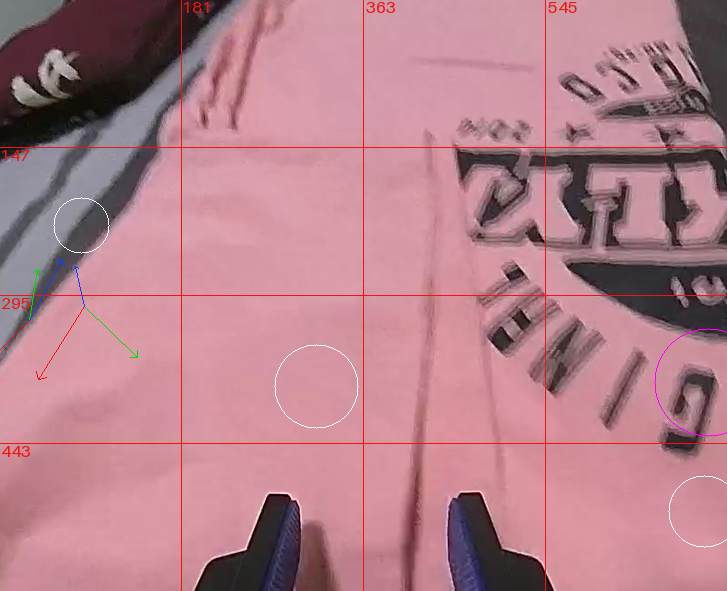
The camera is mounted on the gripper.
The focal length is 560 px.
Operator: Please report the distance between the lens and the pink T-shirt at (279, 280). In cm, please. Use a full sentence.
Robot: In this image, the depth of the pink T-shirt at (279, 280) is roughly 17.9 centimeters.
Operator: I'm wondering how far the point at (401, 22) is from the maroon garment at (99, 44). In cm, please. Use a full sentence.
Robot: The distance of the maroon garment at (99, 44) from the point at (401, 22) is about 24.6 centimeters.
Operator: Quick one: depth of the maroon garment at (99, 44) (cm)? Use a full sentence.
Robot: The range from the camera to the maroon garment at (99, 44) is 37.0 centimeters.
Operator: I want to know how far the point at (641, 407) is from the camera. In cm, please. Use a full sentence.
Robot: The point at (641, 407) sits 12.0 centimeters from the camera.
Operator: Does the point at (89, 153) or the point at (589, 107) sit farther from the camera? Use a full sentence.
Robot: In this photo, of the point at (89, 153) and the point at (589, 107), the more distant one is the point at (89, 153).
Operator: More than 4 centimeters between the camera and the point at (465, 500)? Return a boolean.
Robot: true
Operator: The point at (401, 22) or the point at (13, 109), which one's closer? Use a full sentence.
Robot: Measured from the camera, the closer of the point at (13, 109) and the point at (401, 22) is the point at (401, 22).
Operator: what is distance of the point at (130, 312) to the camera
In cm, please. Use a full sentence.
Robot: The z-distance from the camera to the point at (130, 312) is 18.2 centimeters.
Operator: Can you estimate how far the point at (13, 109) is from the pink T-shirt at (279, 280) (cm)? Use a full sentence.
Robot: The 3D distance between the pink T-shirt at (279, 280) and the point at (13, 109) comes to 38.9 centimeters.
